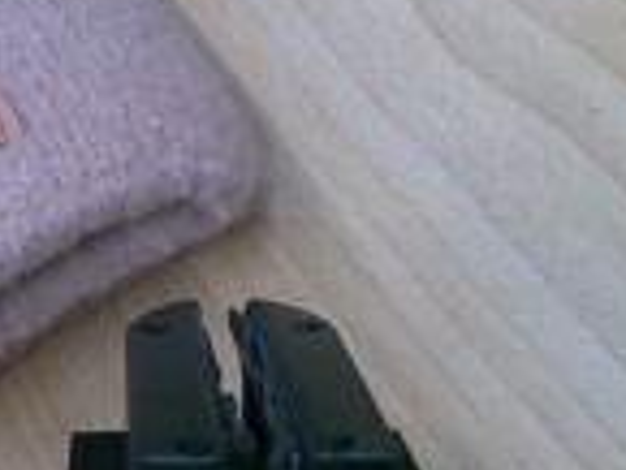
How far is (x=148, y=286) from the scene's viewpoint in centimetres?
15.0

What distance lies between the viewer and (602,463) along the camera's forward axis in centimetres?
14.3

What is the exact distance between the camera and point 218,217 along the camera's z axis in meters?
0.14

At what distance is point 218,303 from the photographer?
0.15 meters

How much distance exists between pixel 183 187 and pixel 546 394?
0.204 feet

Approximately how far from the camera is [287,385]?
0.08m

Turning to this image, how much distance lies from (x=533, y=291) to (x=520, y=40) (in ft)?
0.14

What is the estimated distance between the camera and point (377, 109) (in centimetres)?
16.3

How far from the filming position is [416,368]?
0.15m

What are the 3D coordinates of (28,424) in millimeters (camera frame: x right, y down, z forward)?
(-45, 30, 141)

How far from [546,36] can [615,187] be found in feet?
0.09

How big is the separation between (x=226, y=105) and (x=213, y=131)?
10mm

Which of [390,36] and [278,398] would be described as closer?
[278,398]

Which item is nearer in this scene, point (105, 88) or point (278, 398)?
point (278, 398)

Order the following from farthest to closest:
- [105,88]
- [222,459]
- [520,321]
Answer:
[520,321]
[105,88]
[222,459]

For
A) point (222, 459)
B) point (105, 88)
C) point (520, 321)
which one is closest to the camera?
point (222, 459)

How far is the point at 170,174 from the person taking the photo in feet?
0.42

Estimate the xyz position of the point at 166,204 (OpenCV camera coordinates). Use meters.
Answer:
(-0.021, -0.004, 0.133)

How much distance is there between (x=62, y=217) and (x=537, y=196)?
77 millimetres

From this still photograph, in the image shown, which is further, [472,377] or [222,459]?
[472,377]

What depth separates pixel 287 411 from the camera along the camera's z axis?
0.08m

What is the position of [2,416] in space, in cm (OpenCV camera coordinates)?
(-4.9, 2.9, 14.2)

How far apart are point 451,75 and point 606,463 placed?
0.07 meters
